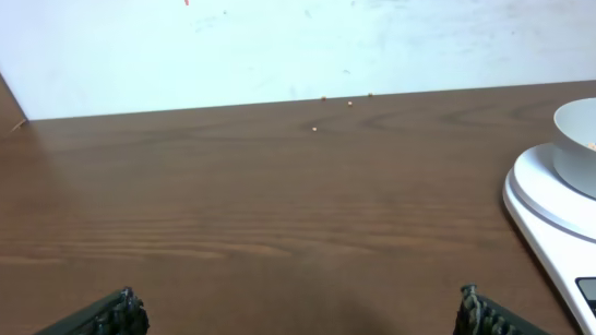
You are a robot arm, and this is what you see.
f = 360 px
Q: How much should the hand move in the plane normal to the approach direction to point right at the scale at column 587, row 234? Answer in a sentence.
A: To line the gripper up with the scale at column 587, row 234 in its own frame, it should move 21.3 cm right and 7.3 cm down.
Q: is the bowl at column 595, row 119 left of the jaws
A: No
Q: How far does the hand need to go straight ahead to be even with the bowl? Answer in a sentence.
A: For the fingertips to be even with the bowl, the arm must advance 24.9 cm.
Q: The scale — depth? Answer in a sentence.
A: The scale is at a depth of 26.2 cm.
